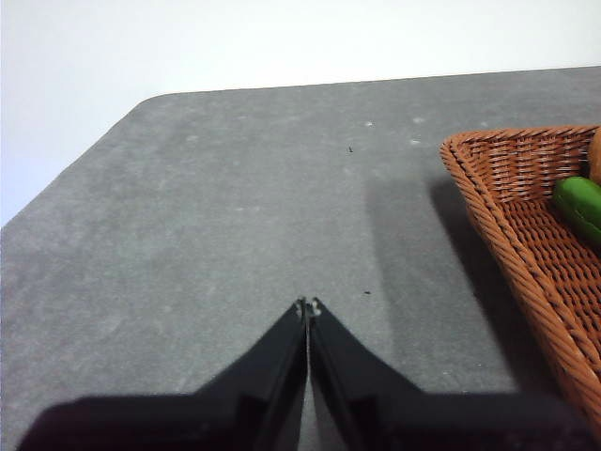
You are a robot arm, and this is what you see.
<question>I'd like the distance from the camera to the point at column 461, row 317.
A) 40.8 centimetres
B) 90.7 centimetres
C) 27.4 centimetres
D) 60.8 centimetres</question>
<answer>C</answer>
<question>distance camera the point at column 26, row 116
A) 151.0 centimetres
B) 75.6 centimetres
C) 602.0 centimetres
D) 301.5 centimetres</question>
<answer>B</answer>
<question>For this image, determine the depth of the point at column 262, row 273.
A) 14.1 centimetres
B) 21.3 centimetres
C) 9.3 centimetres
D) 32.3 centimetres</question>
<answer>D</answer>
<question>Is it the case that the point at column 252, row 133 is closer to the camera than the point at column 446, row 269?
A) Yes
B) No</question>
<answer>B</answer>
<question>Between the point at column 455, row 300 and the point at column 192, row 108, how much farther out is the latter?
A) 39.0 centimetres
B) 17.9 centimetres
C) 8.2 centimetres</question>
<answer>A</answer>
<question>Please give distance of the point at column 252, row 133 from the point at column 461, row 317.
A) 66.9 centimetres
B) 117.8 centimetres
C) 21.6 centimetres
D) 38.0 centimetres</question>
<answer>D</answer>
